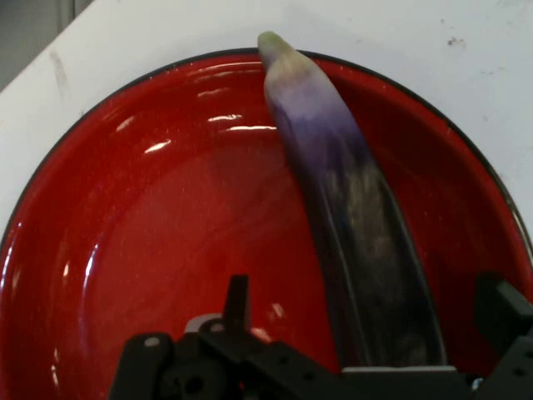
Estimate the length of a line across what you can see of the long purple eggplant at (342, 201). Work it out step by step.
Real span ≈ 3.6 cm
Edge pixels: (307, 211), (389, 188)
Apparent span = sqrt((389 - 307)^2 + (211 - 188)^2) = 85 px
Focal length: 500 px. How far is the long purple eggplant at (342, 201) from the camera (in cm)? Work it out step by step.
Distance from the camera = focal length * real span / apparent span = 500 * 3.6 / 85 = 21.2 cm
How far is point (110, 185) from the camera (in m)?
0.258
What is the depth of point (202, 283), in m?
0.255
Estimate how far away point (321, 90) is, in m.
0.211
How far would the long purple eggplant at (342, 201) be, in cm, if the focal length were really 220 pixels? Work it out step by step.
Distance from the camera = focal length * real span / apparent span = 220 * 3.6 / 85 = 9.3 cm
